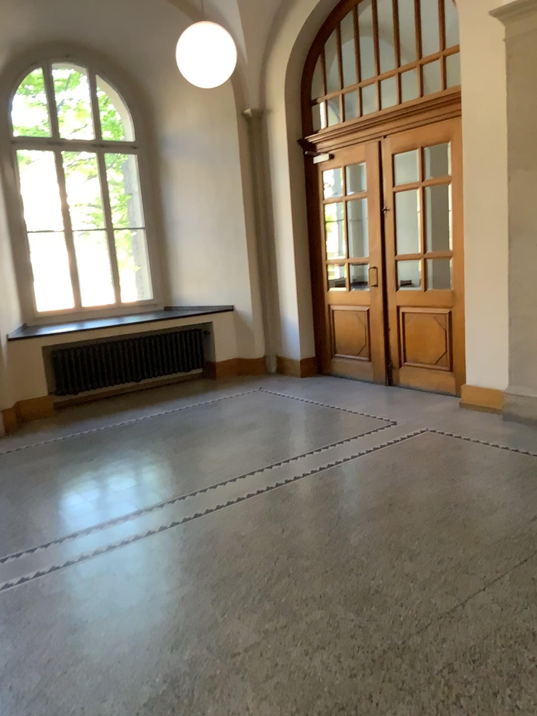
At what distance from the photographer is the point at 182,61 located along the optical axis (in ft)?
15.6

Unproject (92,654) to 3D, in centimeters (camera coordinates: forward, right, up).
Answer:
(243, -71, -124)

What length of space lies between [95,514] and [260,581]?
138 centimetres

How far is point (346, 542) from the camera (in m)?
3.19

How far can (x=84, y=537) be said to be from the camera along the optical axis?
3.47 metres

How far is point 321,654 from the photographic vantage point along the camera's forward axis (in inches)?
91.7

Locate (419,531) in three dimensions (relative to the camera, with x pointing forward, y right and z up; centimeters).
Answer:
(325, 83, -99)

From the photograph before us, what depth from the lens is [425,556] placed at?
2.98 metres

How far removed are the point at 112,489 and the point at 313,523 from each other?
5.00 feet

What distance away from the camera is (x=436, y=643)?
2.34 m

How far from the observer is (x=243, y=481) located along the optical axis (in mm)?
4188

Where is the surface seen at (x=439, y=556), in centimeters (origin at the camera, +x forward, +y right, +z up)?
(298, 86, -103)

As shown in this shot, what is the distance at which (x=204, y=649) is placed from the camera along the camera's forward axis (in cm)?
242

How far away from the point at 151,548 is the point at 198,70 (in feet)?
11.9

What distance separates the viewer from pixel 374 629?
2.45 metres

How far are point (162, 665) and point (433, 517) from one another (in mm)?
1752
